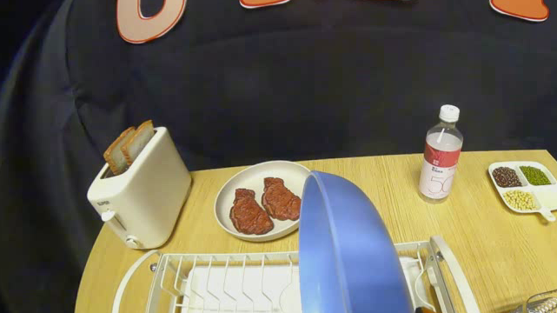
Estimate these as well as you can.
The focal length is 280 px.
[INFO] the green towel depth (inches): green towel not visible
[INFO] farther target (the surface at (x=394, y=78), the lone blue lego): not in this picture
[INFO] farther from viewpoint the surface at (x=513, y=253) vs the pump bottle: not in the image
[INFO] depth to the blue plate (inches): 3.2
